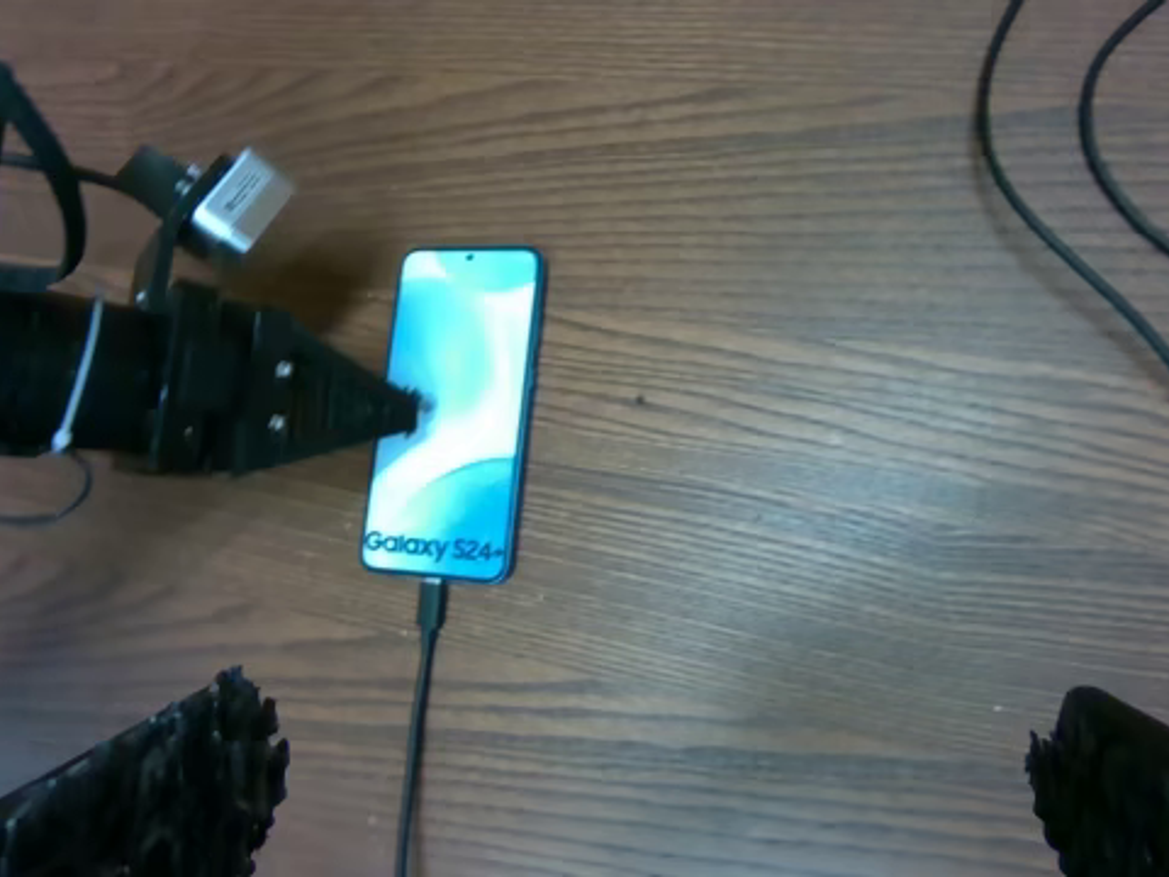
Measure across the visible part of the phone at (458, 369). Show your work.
True size: about 15.6 cm
Edge pixels: (435, 576), (472, 250)
Apparent size = sqrt((472 - 435)^2 + (576 - 250)^2) = 328 px
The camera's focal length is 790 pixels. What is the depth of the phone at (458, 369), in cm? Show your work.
Depth = focal length * true size / apparent size = 790 * 15.6 / 328 = 37.6 cm
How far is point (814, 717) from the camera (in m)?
0.325
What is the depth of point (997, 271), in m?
0.340
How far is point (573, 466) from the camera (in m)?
0.363
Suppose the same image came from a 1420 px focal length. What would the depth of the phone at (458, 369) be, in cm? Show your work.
Depth = focal length * true size / apparent size = 1420 * 15.6 / 328 = 67.5 cm
